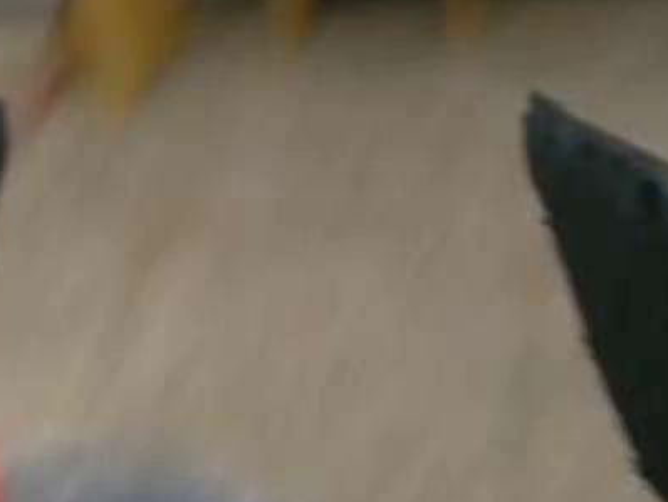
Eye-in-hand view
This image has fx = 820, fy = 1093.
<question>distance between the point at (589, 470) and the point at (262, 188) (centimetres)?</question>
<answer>About 58.9 cm apart.</answer>
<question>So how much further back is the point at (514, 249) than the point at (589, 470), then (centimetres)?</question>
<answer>Looks like 25.0 cm.</answer>
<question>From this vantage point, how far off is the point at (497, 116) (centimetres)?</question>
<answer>132.4 cm from the camera.</answer>
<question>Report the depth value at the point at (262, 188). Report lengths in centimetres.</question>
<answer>It's 125.5 cm away.</answer>
